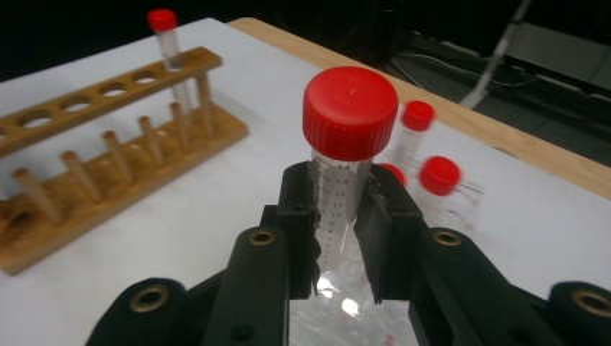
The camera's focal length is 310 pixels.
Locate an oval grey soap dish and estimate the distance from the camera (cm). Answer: Oval grey soap dish not visible.
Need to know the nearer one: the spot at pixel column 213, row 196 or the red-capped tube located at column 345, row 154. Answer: The red-capped tube located at column 345, row 154.
